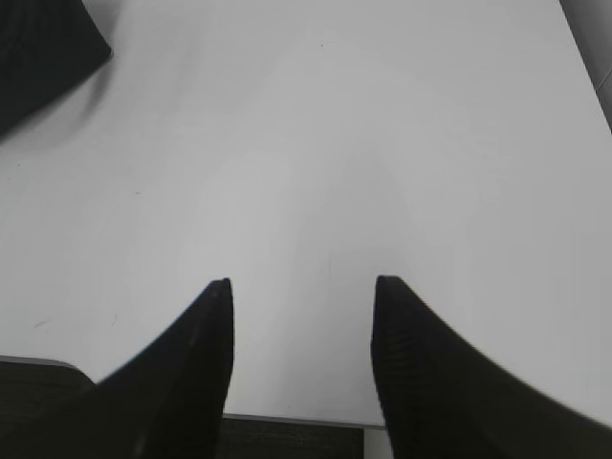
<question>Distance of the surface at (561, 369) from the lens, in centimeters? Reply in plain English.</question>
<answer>Somewhere near 33.6 cm.</answer>
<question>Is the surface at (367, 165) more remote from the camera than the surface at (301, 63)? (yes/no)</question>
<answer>no</answer>
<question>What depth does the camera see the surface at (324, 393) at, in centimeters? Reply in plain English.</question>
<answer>About 32.2 cm.</answer>
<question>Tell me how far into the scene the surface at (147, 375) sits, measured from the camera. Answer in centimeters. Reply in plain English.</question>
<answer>The depth is 7.6 cm.</answer>
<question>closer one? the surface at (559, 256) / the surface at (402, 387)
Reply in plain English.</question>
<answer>I'd say the surface at (402, 387).</answer>
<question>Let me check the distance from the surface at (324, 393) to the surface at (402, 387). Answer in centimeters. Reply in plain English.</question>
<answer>My estimate is 24.4 cm.</answer>
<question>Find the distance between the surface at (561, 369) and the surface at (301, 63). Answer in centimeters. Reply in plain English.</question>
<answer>Around 37.1 cm.</answer>
